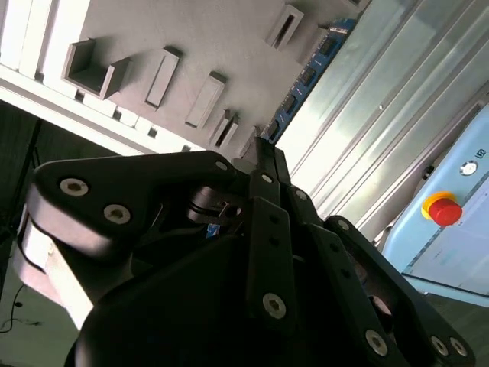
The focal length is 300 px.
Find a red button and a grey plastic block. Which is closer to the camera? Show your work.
Red button: pixel (445, 212), depth ≈ 31.0 cm
Grey plastic block: pixel (170, 59), depth ≈ 27.2 cm
Comparison: 27.2 < 31.0
Closer to the camera: grey plastic block
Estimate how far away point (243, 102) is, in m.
0.303
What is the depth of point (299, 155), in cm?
34.1
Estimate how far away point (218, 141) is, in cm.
30.7
